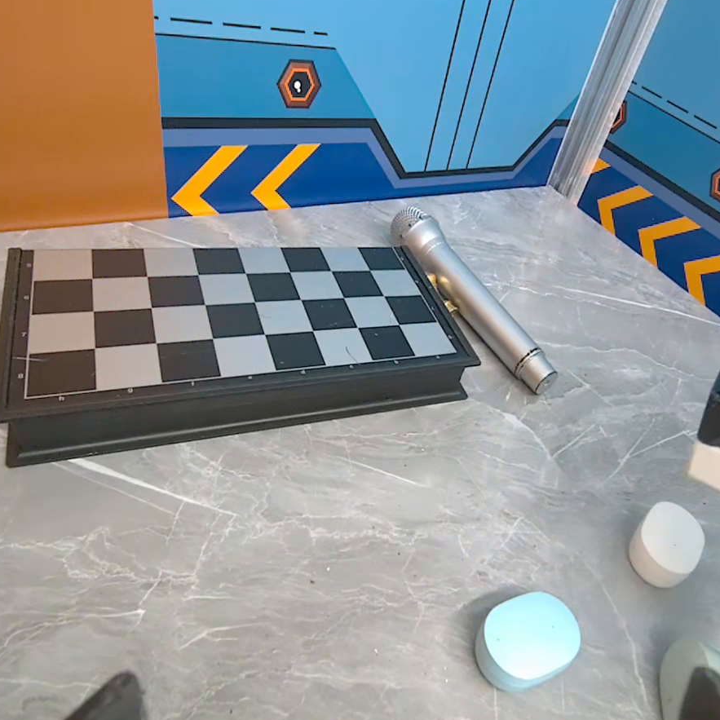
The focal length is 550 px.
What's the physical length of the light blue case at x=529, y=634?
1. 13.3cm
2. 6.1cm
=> 2
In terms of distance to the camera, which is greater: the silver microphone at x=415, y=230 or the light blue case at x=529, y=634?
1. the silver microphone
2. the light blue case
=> 1
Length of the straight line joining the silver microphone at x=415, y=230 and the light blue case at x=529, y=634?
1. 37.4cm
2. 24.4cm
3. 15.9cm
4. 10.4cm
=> 1
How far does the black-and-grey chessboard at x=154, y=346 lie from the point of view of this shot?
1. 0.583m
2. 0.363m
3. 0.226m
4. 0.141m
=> 2
